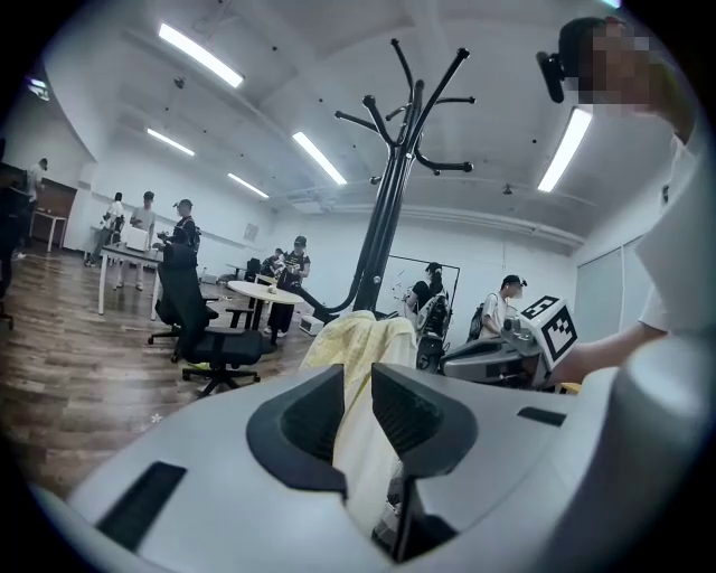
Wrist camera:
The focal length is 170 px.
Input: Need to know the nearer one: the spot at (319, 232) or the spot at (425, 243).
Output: The spot at (425, 243).
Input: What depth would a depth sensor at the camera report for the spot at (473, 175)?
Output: Roughly 8.5 ft.
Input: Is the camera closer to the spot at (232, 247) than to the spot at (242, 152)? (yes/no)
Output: No.
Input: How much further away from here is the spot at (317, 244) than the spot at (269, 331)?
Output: Roughly 6.3 ft.
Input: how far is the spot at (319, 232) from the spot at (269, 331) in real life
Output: Roughly 9.8 ft.
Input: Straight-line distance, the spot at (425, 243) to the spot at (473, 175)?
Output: Roughly 5.6 ft.
